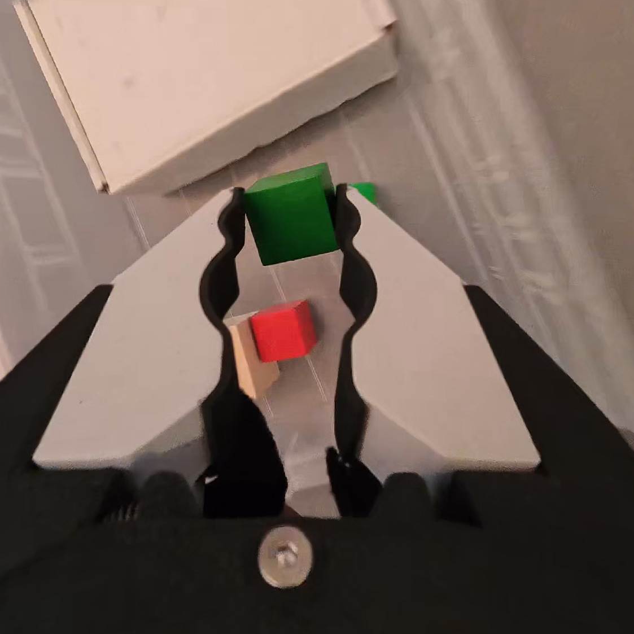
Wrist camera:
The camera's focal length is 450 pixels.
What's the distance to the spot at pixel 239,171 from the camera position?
25 cm

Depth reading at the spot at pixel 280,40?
18 cm

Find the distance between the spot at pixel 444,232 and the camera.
23 cm

